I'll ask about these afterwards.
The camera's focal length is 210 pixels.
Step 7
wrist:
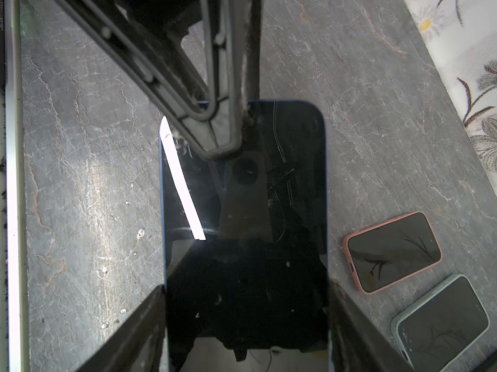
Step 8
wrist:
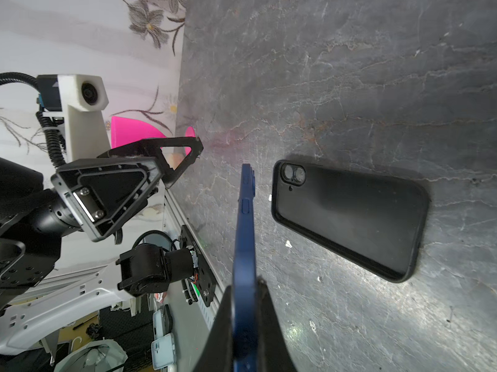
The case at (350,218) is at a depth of 196 millimetres.
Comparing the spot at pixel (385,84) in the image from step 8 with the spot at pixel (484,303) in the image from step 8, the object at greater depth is the spot at pixel (385,84) in the image from step 8.
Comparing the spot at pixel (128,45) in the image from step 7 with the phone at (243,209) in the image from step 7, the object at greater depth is the phone at (243,209) in the image from step 7.
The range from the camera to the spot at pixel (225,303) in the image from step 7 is 91 millimetres.
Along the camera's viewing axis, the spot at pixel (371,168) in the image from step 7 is 341 millimetres out.
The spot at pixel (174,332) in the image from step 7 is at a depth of 91 millimetres.
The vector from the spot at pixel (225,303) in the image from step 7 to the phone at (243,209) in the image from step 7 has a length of 38 millimetres.
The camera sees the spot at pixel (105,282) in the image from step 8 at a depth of 393 millimetres.
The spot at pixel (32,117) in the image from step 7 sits 248 millimetres from the camera.
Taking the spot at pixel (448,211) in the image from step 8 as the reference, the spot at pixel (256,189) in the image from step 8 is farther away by 169 millimetres.
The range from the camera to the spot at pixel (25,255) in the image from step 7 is 220 millimetres.
